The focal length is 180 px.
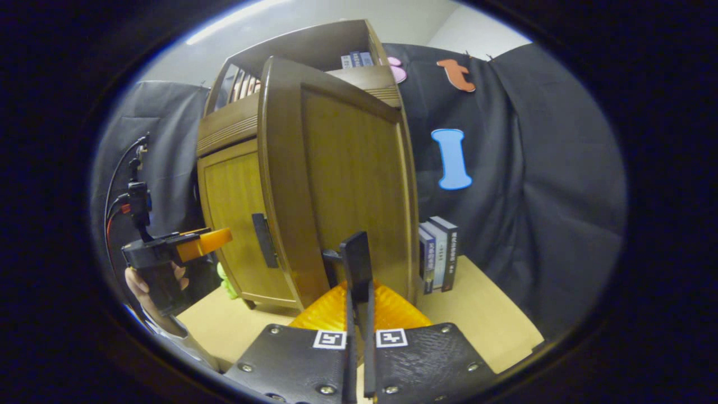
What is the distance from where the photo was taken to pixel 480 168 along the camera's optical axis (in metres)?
0.524

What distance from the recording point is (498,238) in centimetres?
56.9

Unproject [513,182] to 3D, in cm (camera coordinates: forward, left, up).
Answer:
(51.2, -60.4, 10.9)

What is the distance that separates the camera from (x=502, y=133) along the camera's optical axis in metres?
0.472

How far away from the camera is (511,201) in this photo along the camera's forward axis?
530mm

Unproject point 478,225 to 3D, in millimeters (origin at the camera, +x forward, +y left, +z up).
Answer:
(569, -444, -80)

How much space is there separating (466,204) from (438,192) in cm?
12.8

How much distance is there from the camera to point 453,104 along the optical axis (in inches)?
18.76

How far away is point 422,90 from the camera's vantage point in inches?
18.42

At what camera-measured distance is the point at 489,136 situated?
489 mm

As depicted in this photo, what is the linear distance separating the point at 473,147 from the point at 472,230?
13.55 inches

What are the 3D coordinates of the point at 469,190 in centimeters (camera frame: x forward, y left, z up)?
(54.7, -38.3, 6.3)

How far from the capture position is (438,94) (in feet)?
1.534

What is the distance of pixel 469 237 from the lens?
581 millimetres
